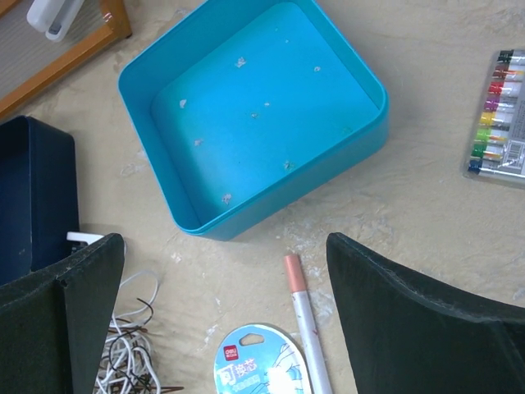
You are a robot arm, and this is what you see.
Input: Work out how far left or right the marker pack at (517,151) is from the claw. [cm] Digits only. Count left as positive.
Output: -19.9
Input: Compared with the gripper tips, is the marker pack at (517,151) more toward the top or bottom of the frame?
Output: top
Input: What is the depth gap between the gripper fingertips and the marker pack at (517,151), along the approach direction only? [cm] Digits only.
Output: 9.6
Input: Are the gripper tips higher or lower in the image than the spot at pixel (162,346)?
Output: higher
